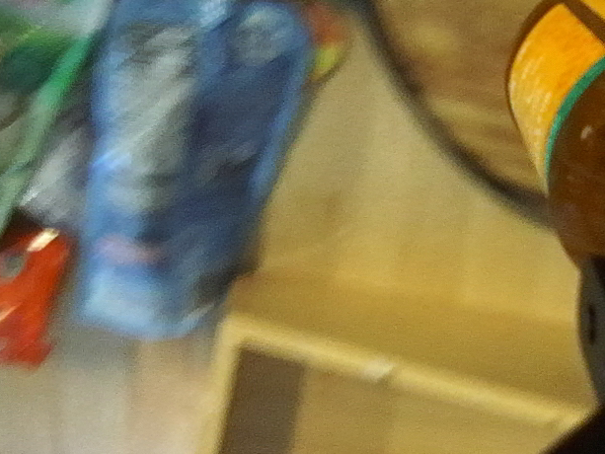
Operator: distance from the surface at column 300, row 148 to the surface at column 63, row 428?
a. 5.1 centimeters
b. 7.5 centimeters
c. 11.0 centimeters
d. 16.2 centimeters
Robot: d
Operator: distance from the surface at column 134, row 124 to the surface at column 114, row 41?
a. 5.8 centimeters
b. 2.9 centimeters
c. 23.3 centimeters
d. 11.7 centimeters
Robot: b
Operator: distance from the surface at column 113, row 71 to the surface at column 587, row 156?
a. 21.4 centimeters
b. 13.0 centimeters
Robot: a
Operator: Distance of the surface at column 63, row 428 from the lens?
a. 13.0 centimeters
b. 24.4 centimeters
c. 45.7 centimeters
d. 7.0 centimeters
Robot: c
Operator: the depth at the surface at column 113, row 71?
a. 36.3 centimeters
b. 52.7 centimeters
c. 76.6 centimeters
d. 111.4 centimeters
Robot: a
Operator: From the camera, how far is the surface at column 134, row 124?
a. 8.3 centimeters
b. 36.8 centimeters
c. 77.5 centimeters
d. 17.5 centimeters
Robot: b
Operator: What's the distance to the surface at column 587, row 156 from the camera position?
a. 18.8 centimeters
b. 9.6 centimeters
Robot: a
